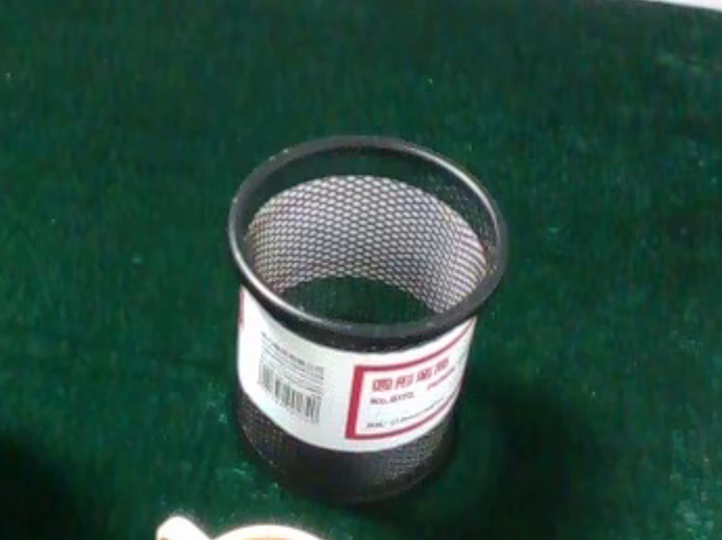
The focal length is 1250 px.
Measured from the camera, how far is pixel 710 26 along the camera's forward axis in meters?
0.669

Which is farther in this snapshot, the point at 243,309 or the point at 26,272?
the point at 26,272

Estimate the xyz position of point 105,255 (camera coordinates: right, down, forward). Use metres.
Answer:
(-0.106, -0.006, 0.518)

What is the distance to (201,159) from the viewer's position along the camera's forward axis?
56.5 cm

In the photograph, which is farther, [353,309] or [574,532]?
[353,309]

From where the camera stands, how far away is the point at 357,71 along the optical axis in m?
0.619

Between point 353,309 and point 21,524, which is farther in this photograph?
point 353,309

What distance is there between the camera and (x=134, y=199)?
54.3cm

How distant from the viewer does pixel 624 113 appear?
61.3 cm

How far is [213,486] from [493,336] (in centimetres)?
13.2

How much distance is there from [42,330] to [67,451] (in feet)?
0.198

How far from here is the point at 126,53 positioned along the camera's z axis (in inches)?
24.14

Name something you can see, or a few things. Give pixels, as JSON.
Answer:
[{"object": "pen cup", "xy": [368, 326]}]

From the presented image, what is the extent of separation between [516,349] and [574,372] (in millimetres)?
24

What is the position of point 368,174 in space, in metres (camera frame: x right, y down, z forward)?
(0.002, -0.033, 0.439)

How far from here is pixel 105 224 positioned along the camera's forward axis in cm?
53.0

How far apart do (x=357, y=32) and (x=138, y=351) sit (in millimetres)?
234

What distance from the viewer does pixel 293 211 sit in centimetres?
44.0
